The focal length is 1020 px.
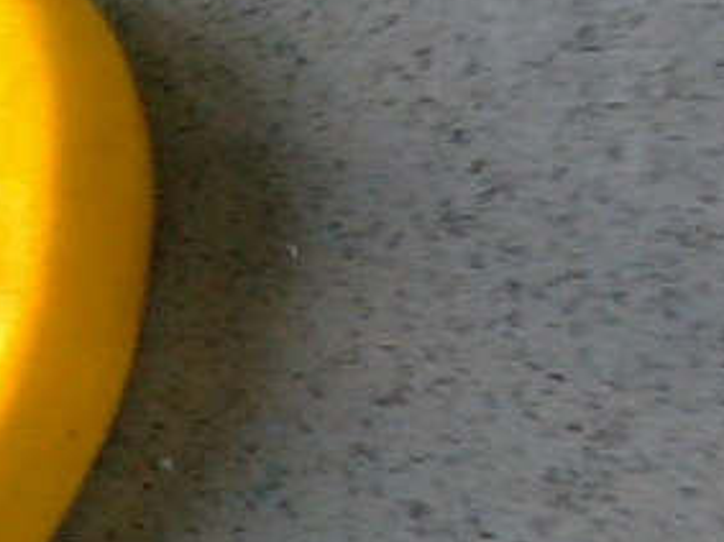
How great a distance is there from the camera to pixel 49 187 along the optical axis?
173 mm

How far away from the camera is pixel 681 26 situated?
0.603 feet

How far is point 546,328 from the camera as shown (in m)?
0.182

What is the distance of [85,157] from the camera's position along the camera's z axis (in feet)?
0.584

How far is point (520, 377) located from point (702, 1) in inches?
2.96

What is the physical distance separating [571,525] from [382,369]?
0.146 feet

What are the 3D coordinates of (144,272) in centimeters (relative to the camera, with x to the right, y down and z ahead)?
(-4.0, 0.1, 19.3)

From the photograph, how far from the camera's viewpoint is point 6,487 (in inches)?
6.88

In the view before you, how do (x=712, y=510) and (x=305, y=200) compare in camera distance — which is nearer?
(x=712, y=510)

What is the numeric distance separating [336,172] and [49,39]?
0.181ft

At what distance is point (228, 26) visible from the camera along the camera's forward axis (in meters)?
0.207

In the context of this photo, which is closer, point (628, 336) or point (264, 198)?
point (628, 336)

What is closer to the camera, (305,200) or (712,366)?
(712,366)

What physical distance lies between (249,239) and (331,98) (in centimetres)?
3.1

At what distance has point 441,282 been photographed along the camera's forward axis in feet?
0.618

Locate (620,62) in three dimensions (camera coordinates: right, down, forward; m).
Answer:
(0.047, -0.038, 0.186)

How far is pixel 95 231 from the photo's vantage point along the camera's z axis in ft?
0.583

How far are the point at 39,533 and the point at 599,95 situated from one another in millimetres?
130

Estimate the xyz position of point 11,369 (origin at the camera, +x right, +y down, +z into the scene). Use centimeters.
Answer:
(-5.7, 1.6, 16.9)

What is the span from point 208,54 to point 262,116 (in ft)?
0.057

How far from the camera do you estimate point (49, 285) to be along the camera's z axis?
0.563ft
